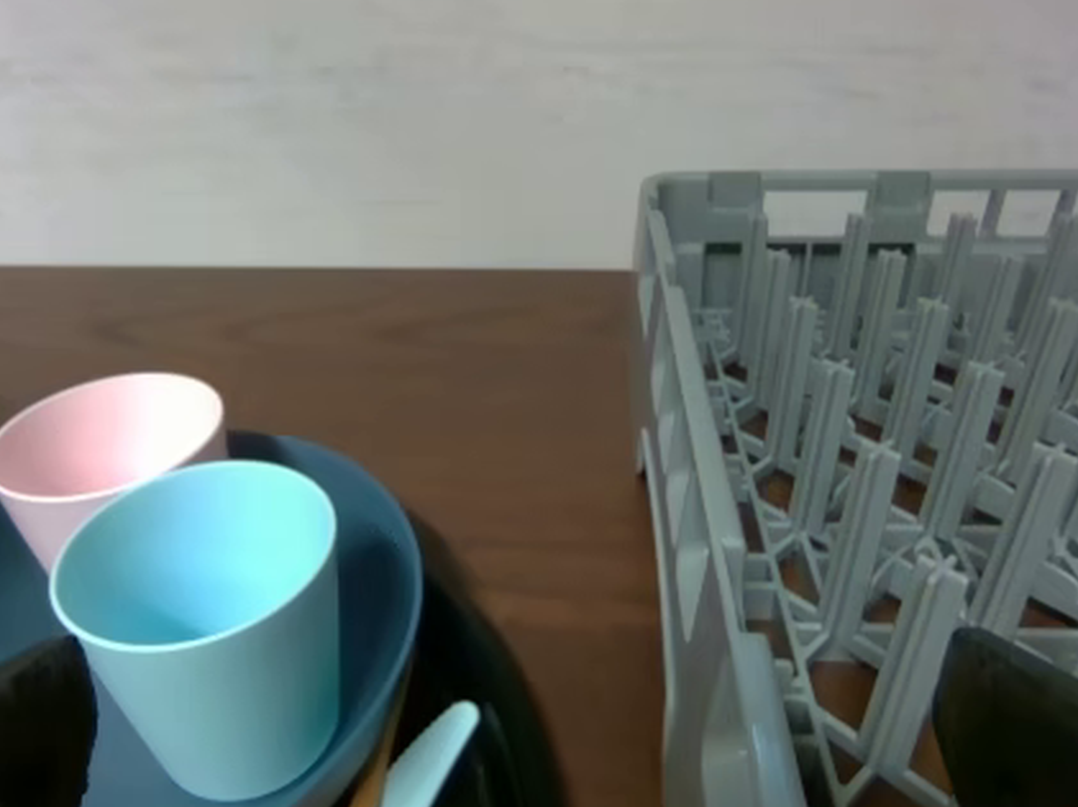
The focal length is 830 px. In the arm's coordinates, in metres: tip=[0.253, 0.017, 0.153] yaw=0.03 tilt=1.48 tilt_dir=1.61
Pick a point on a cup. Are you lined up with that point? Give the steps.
Cup: at (195, 580)
Going straight down, the gripper lands: below the picture
Error right in the picture ≈ -0.102 m
Error up in the picture ≈ 0.124 m
Picture right, in the arm's axes = (cos(yaw), sin(yaw)) = (cos(0.03), sin(0.03)) = (1.000, 0.030)
Picture up, in the arm's axes = (-sin(yaw), cos(yaw)) = (-0.030, 1.000)
Move = error right × picture right + error up × picture up = -0.102 × (1.000, 0.030) + 0.124 × (-0.030, 1.000) = (-0.106, 0.121) m
Target = tip + move = (0.253, 0.017) + (-0.106, 0.121) = (0.147, 0.138) m
Distance to move = √((-0.106)² + 0.121²) = 0.161 m
Lined up (within 0.02 m)? 0.161 ≥ 0.02, so no
